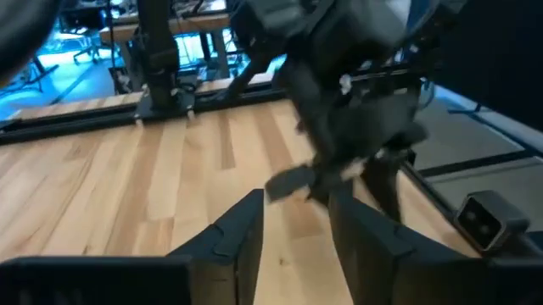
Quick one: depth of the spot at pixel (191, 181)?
42.1 centimeters
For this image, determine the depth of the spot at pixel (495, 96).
199.5 centimeters
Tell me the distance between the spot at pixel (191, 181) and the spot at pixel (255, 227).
36.0 centimeters
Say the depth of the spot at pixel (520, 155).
168.1 centimeters
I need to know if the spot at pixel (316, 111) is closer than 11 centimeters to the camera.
no
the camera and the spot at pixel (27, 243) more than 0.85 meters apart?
no
